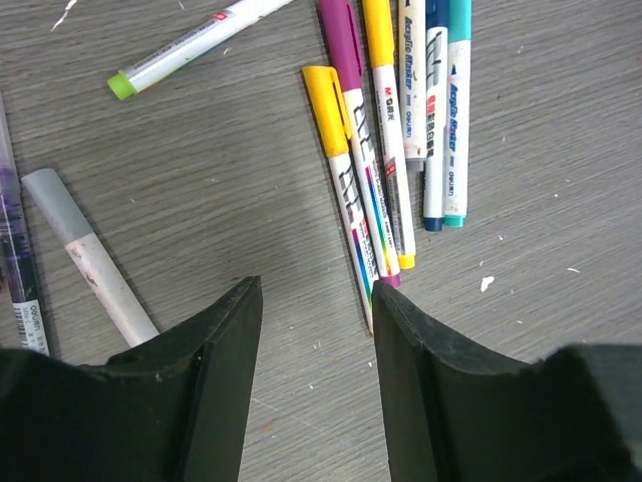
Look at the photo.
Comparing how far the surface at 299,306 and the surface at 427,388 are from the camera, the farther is the surface at 299,306.
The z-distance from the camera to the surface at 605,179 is 24 cm.
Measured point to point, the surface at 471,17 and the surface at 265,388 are 22 cm apart.
